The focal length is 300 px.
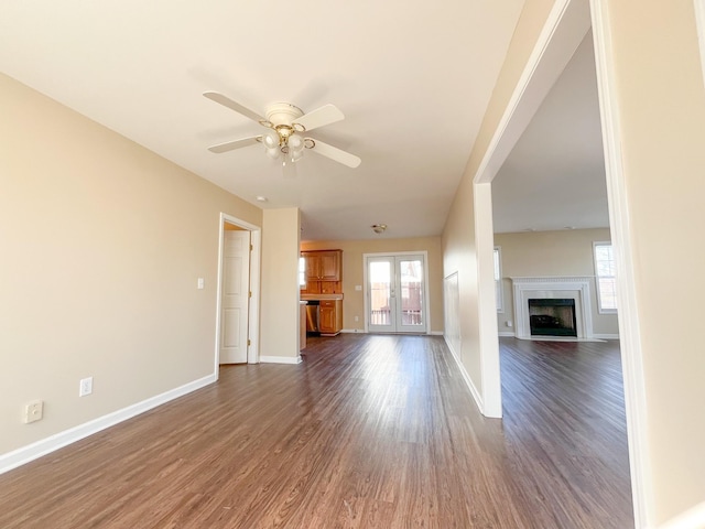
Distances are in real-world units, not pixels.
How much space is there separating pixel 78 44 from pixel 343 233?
5.16 m

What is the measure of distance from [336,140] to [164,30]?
135 centimetres

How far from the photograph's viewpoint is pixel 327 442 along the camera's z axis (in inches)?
80.8

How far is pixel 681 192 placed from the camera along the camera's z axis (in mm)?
577

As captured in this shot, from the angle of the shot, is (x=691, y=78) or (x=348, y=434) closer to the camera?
(x=691, y=78)

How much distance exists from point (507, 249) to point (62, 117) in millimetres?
7244

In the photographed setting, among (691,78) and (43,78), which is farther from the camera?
(43,78)

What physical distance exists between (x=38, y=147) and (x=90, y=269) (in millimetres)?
859

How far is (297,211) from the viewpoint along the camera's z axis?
15.1 feet

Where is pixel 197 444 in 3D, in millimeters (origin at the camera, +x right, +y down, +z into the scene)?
(-1063, 1237, 2055)

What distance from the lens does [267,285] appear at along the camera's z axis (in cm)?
458

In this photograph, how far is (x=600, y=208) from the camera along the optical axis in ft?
15.9

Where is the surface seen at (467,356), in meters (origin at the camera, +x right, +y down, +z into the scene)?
(1.28, 1.02, 3.32)

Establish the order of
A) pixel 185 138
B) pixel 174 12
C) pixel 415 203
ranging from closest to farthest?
1. pixel 174 12
2. pixel 185 138
3. pixel 415 203

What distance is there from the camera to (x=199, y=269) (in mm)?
3342

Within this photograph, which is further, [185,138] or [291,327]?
[291,327]

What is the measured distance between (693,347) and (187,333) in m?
3.57

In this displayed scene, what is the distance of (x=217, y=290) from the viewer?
141 inches

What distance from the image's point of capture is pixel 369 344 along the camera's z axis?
586cm

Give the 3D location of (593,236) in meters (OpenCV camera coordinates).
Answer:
(5.14, -0.60, 6.39)

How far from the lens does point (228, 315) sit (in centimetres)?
441

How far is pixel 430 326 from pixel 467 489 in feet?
18.5

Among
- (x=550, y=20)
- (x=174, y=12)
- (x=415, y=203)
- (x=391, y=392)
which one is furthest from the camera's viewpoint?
(x=415, y=203)
